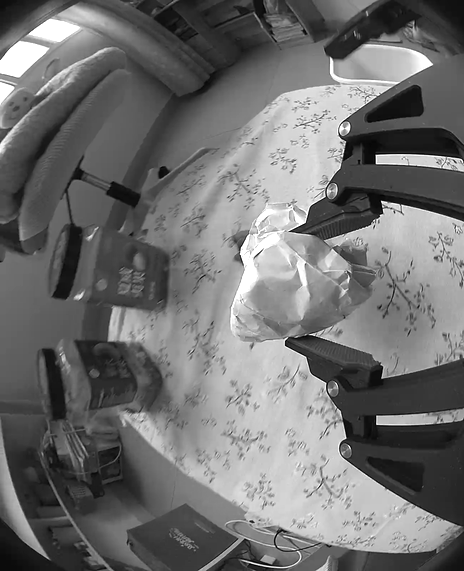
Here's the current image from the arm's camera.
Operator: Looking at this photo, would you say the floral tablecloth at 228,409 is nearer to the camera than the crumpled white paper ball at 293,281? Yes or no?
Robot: no
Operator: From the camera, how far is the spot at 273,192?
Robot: 24.0 centimeters
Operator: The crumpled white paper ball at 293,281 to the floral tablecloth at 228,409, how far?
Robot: 19.1 centimeters
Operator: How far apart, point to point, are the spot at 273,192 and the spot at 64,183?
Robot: 34.1 centimeters
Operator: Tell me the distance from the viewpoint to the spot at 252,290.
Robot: 9.9 centimeters
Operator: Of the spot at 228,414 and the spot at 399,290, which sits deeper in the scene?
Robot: the spot at 228,414
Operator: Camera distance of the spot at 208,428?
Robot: 23.2 centimeters
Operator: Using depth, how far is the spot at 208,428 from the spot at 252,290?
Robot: 22.0 centimeters
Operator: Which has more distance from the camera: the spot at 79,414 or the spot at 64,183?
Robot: the spot at 64,183
